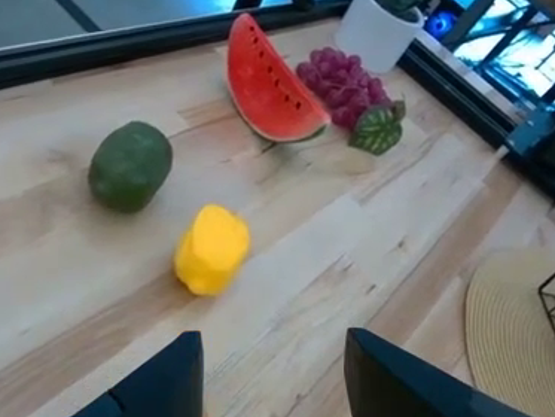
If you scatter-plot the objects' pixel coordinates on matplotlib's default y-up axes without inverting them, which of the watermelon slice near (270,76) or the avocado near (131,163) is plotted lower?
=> the watermelon slice
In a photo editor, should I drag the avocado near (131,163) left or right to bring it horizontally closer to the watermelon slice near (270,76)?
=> right
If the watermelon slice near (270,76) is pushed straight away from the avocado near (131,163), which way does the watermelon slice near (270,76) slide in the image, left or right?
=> right
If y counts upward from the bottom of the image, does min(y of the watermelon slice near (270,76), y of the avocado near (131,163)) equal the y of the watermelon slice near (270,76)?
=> no
